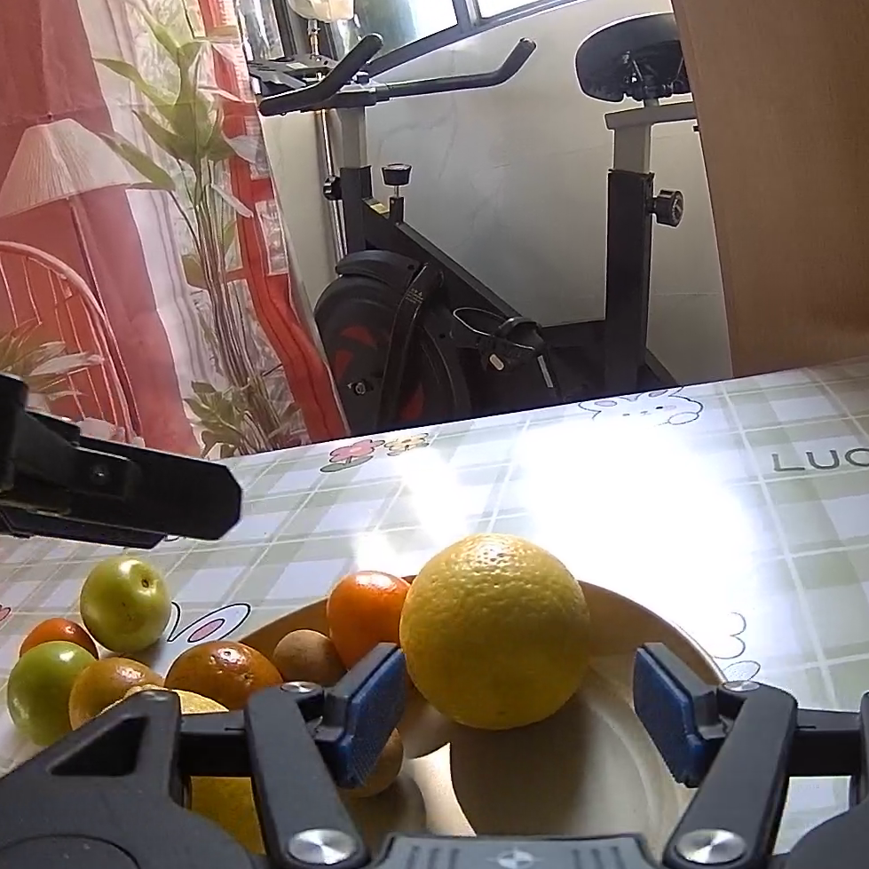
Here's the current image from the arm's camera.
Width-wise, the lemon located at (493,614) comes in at 5.1 cm.
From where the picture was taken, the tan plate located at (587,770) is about 17.2 cm away.
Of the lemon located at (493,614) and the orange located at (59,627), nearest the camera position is the lemon.
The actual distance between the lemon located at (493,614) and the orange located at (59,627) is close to 22.3 cm.
